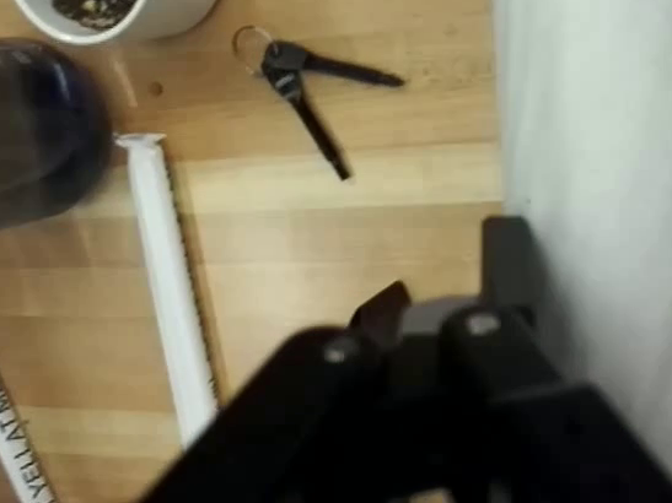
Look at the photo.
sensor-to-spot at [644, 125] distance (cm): 14
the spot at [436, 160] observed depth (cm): 40
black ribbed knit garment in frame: NO.
